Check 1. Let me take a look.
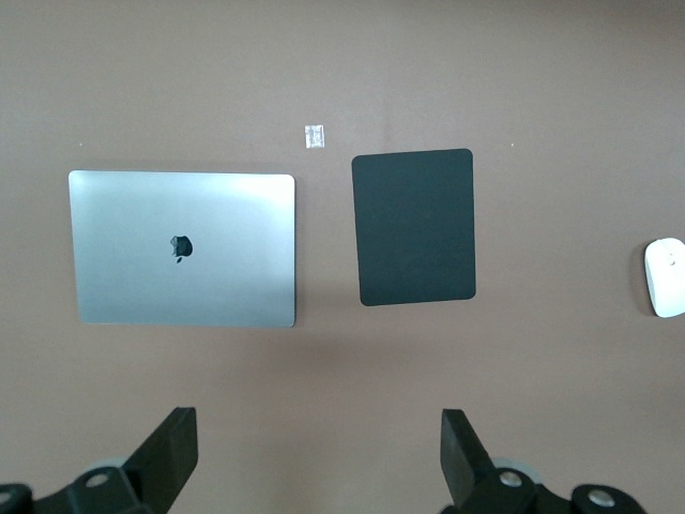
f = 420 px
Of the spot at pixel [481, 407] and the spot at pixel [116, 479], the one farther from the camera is the spot at pixel [481, 407].
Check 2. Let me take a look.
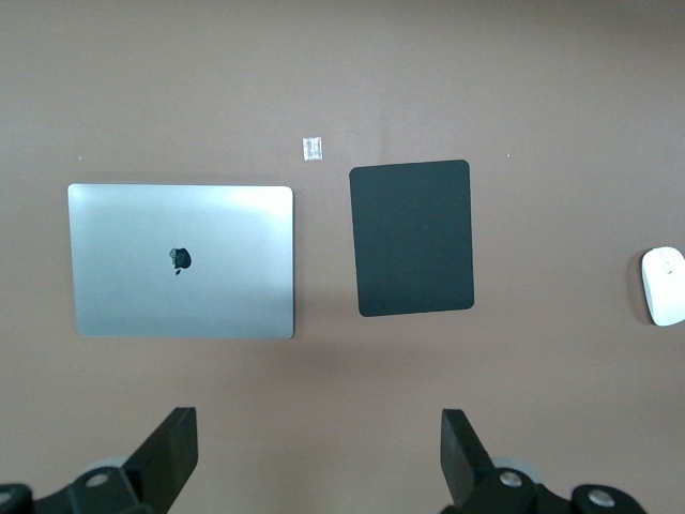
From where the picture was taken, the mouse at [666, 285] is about 56.8 centimeters away.
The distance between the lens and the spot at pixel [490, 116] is 55.3 centimeters.
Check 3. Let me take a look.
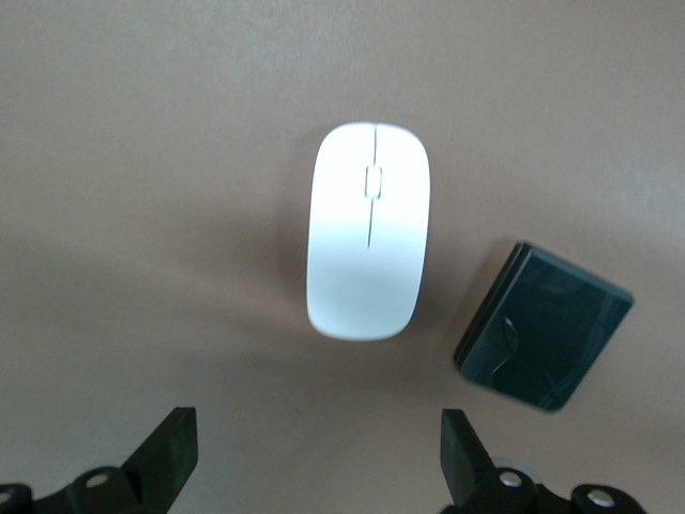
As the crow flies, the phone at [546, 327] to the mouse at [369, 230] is 11.5 centimeters.
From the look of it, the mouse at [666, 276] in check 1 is 56.6 centimeters from the camera.
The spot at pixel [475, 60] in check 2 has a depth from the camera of 54.4 centimeters.
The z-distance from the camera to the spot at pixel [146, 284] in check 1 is 57.3 centimeters.
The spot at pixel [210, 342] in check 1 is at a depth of 59.5 centimeters.
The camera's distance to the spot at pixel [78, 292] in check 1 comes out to 57.8 centimeters.
